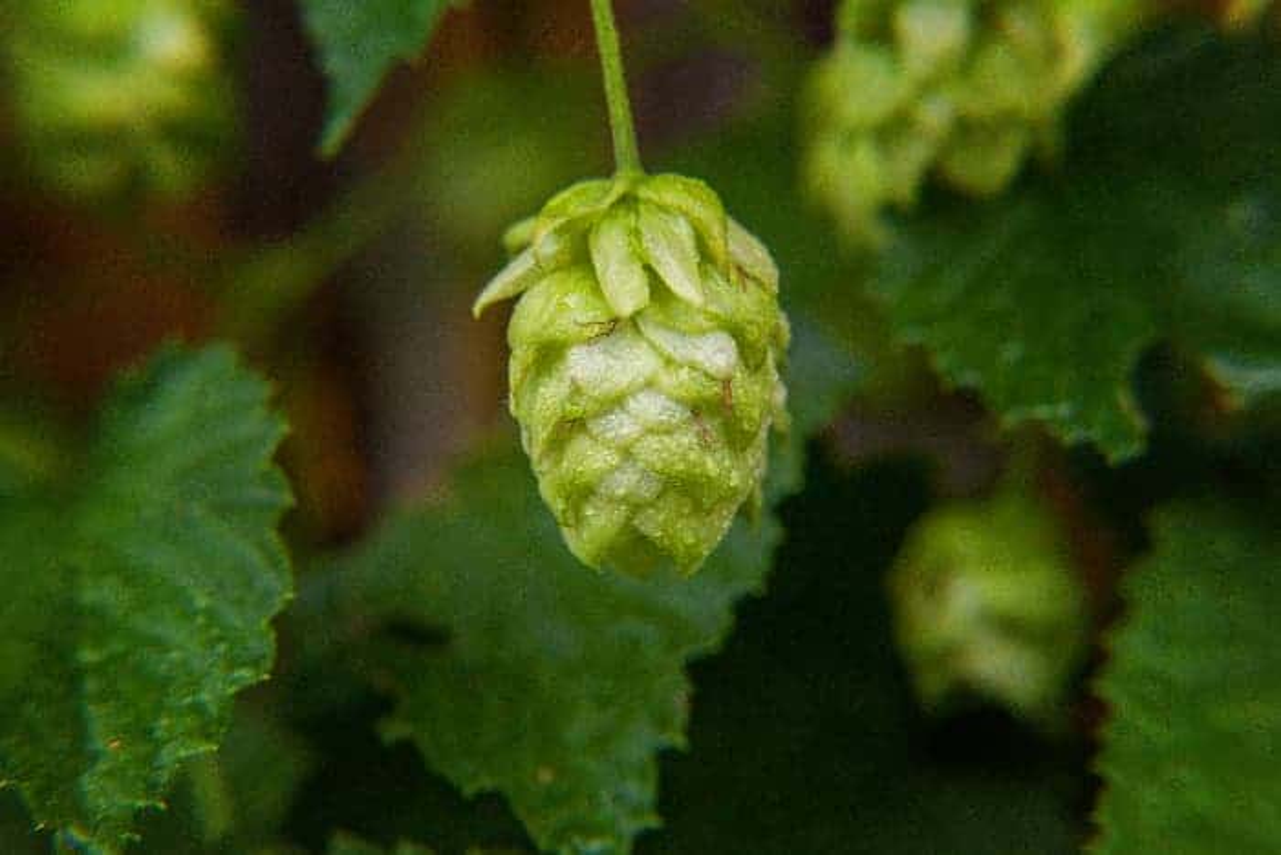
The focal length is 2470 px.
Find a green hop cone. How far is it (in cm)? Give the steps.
Position in the image: (645, 367)
Opposite edges: (626, 176), (656, 564)
Apparent size = √((656 - 626)² + (564 - 176)²) = 389 px
Real size ≈ 3.5 cm
Distance from the camera = focal length × real size / apparent size = 2470 × 3.5 / 389 = 22.2 cm
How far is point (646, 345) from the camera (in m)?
0.222
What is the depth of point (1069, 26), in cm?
28.4
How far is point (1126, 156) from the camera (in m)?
0.286
